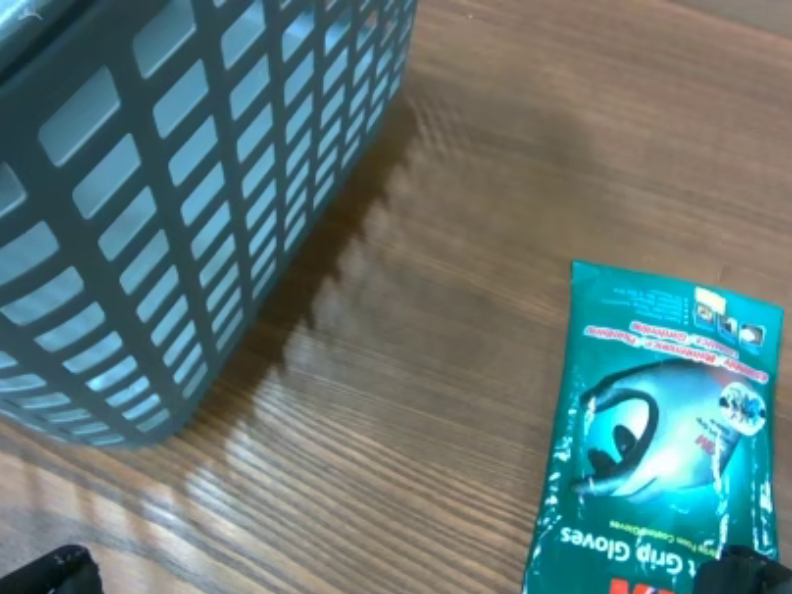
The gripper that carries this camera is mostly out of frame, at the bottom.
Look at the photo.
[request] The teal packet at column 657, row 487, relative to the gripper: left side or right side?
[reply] right
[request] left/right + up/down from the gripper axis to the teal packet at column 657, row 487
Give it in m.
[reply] right 0.140 and down 0.151
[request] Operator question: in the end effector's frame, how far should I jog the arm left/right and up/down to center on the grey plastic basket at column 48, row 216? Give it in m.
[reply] left 0.094 and up 0.032
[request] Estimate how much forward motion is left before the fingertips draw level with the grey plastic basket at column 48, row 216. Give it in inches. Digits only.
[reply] 3.7
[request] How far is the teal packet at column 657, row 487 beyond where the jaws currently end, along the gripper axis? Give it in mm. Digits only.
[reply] 216
